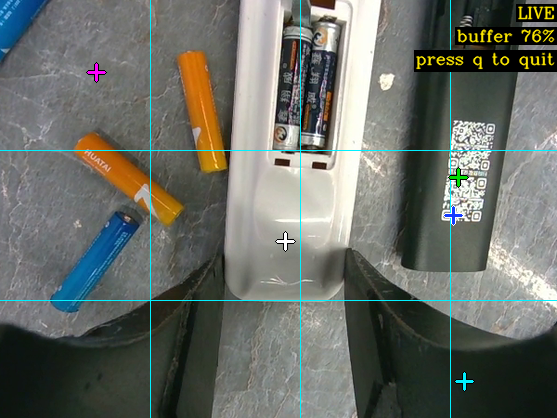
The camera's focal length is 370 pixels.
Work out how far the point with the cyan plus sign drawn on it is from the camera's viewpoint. 50 mm
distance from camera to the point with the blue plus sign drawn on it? 147 mm
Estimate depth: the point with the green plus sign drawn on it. 144 mm
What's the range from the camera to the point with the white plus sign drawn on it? 138 mm
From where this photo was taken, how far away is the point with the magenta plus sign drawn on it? 135 mm
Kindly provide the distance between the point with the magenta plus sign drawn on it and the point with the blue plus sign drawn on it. 149 mm
